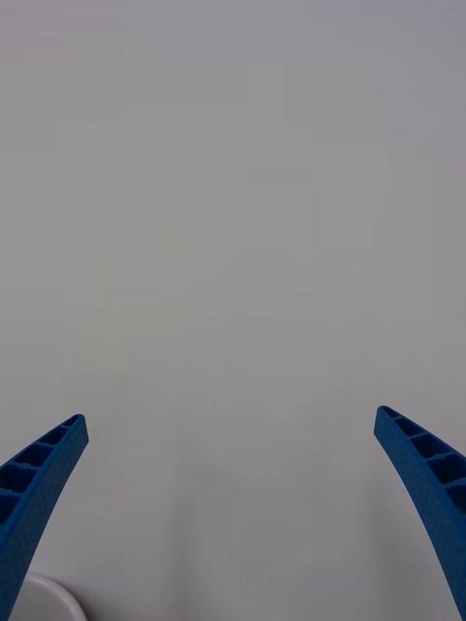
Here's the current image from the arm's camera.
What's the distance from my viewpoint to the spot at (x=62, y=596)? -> ~25.0 cm
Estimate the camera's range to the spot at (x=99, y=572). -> ~24.3 cm
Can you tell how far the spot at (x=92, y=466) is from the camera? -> ~24.9 cm
